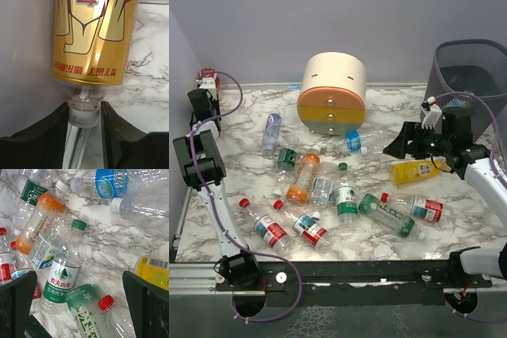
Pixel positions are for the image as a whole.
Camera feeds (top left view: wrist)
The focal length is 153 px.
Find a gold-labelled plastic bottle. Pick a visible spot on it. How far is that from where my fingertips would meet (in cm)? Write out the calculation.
Where the fingertips would meet: at (84, 105), depth ≈ 14.9 cm
Gold-labelled plastic bottle: at (93, 42), depth ≈ 10.8 cm
Forward = object depth − fingertip depth = 10.8 − 14.9 = -4.1 cm
Right of the fingertips ≈ 0.8 cm
Down from the fingertips ≈ -5.0 cm
Distance = √(forward² + right² + down²) = √((-4.1)² + 0.8² + (-5.0)²) = 6.5 cm
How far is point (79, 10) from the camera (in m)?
0.103
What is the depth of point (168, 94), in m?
0.149
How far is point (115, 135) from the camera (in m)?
0.071
